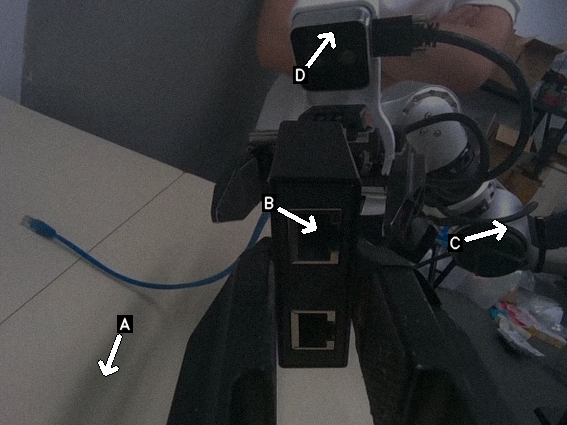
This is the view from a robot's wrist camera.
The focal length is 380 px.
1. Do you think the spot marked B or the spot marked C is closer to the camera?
The nearer one is the spot marked B.
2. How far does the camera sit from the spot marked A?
Its depth is about 29.4 centimetres.
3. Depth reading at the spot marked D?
I'd say 18.2 centimetres.
